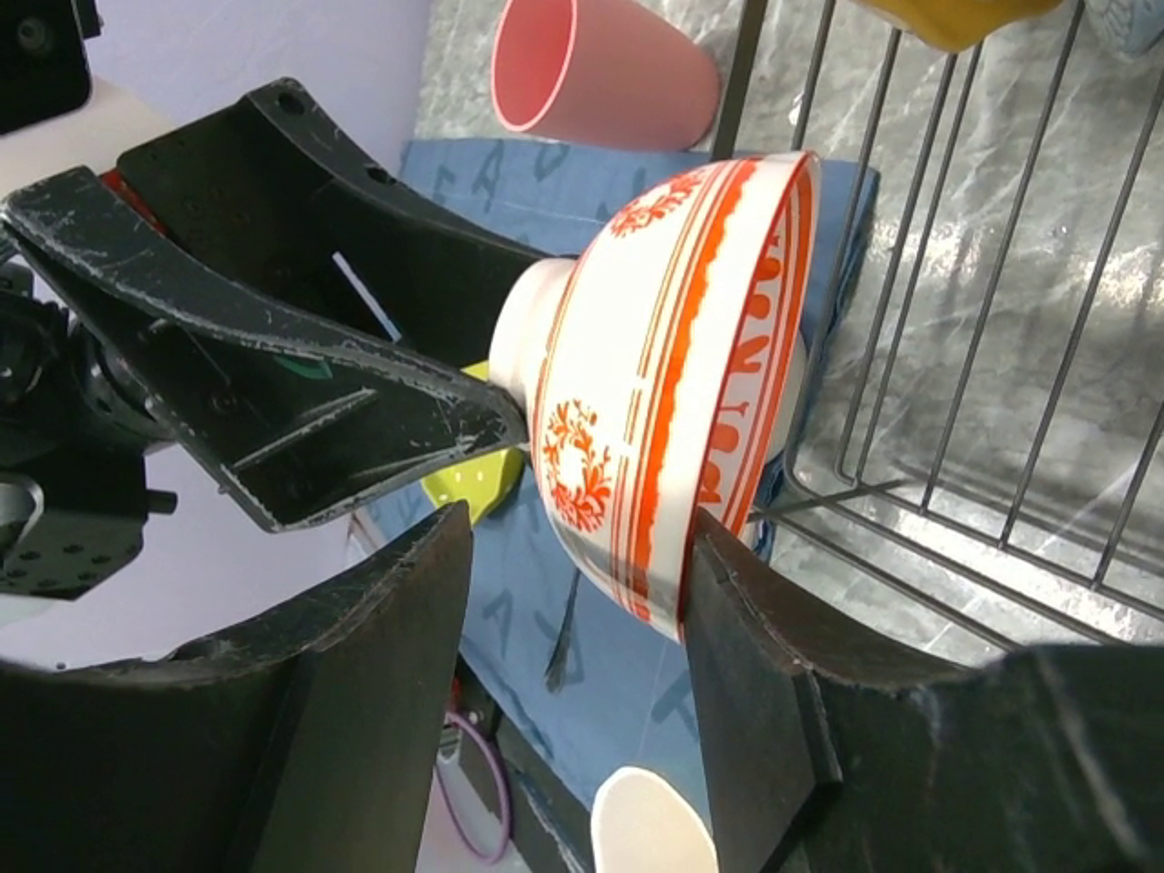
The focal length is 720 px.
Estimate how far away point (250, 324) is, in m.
0.16
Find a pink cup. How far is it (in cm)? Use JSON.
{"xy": [588, 71], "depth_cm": 32.4}
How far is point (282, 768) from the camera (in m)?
0.06
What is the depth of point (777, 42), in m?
0.35
